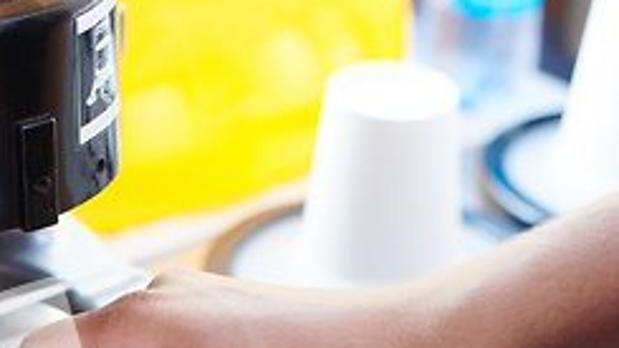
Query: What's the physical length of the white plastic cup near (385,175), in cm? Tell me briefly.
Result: 9.5cm, roughly.
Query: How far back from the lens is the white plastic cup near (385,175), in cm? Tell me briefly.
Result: Close to 88.0cm.
